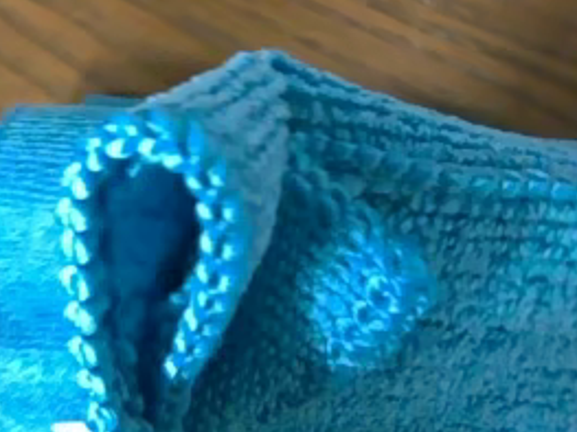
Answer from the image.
Prompt: quick check: pixel (356, 25) or pixel (518, 207) closer to cam?
Response: pixel (518, 207)

Prompt: am i right that pixel (367, 64) is further from camera than pixel (446, 233)
Response: yes

Prompt: How much depth separates pixel (534, 356) from pixel (571, 31) (cm)? A rough figure will do.
Response: about 2 centimetres

Prompt: What's the distance to pixel (330, 42) from the camera position (cm)? A rough figure will do.
Response: about 17 centimetres

Prompt: Straight-line distance, pixel (330, 42) to pixel (534, 356) (cm)? A rough figure will do.
Response: about 8 centimetres

Prompt: Kindly provide the distance between pixel (571, 31) and pixel (356, 25). Measure in cm. A rough figure will do.
Response: about 4 centimetres

Prompt: Give the 3D distance separating pixel (446, 233) and pixel (367, 64). Measure in cm. A rough figure will do.
Response: about 5 centimetres

